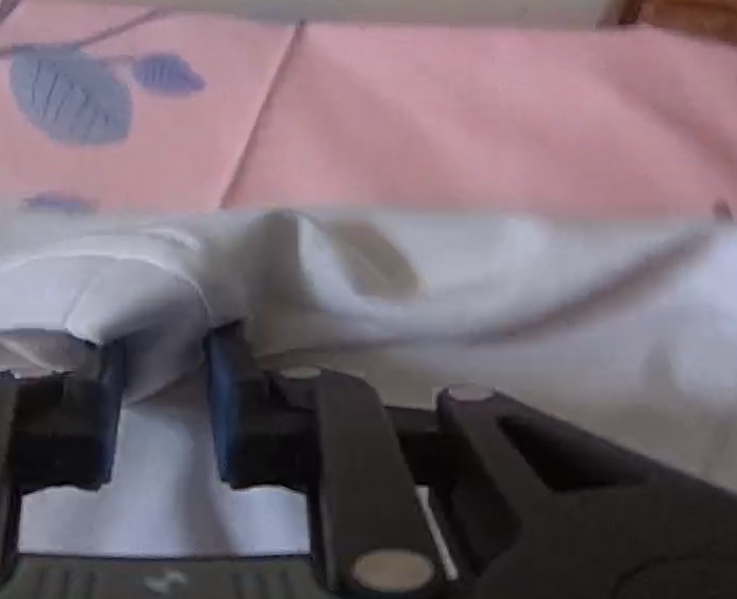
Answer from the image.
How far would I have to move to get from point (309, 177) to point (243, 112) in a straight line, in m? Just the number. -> 0.041
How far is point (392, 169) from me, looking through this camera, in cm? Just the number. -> 25.0
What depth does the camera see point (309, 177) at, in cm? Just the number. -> 25.1
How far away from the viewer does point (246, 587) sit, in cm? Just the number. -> 5.9
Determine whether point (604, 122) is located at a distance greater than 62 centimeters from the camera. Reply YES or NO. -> NO
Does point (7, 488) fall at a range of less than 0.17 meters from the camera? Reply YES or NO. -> YES
